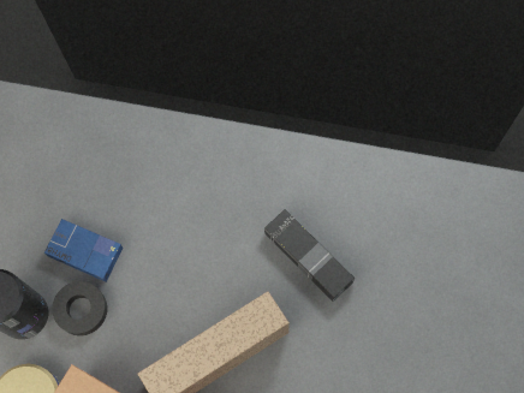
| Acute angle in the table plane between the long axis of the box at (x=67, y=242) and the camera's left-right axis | 24° |
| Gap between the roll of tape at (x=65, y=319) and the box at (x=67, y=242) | 0.012m |
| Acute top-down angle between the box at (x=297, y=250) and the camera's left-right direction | 46° |
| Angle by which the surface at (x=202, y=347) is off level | 0° |
